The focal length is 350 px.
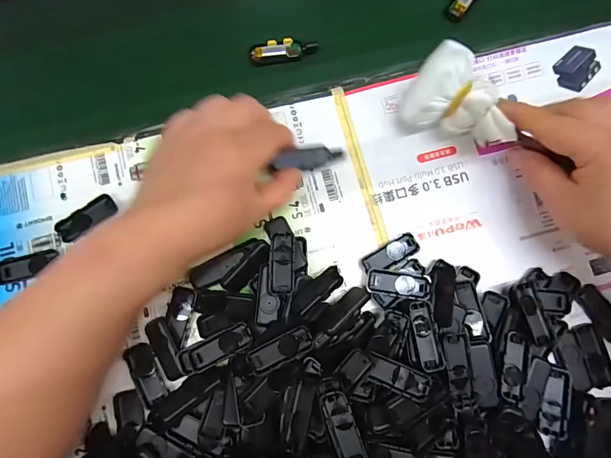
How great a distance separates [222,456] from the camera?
0.235 metres

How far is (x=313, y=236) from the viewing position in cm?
28.1

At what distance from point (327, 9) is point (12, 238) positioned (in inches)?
21.57

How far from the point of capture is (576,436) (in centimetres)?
25.5

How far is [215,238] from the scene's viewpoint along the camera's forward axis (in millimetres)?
221

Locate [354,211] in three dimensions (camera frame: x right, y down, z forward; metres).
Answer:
(0.040, -0.014, 0.285)

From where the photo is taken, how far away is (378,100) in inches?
11.74

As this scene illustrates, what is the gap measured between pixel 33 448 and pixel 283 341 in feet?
0.488

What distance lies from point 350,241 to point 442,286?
77 millimetres

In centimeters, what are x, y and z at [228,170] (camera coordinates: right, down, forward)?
(-4.6, -3.5, 21.3)

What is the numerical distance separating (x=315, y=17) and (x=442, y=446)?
0.615 m

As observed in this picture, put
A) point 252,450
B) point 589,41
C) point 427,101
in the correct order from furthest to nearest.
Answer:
1. point 589,41
2. point 427,101
3. point 252,450

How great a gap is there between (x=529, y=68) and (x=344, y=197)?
19.4cm

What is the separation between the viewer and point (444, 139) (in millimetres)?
294

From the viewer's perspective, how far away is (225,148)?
212 millimetres

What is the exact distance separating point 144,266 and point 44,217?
13.8 cm

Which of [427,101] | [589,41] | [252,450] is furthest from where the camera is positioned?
[589,41]

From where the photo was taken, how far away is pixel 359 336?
0.253m

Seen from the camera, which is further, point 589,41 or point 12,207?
point 589,41

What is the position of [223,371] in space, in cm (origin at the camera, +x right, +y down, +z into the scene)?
(-5.8, 10.0, 25.0)

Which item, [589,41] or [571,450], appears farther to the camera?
[589,41]

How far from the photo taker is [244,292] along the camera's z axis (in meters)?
0.267

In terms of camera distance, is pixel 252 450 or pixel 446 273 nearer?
pixel 252 450
